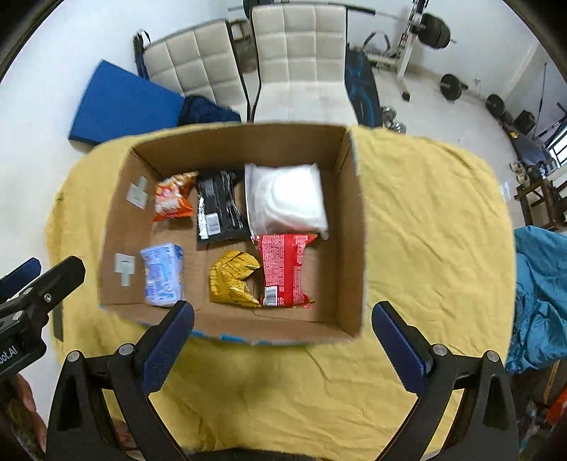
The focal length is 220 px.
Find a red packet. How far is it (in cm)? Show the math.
Pixel: (285, 267)
Opposite edges: (286, 234), (286, 307)
Apparent size = 307 - 234 = 73 px
True size ≈ 9.6 cm
Depth = focal length × true size / apparent size = 220 × 9.6 / 73 = 28.9 cm
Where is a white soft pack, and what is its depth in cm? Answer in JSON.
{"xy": [287, 197], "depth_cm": 27.7}
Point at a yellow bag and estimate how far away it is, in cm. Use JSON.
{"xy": [232, 278], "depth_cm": 27.3}
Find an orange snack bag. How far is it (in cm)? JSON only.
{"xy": [172, 202], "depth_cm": 29.9}
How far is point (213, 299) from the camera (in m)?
0.310
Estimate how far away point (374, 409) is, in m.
0.256
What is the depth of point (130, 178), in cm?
28.3
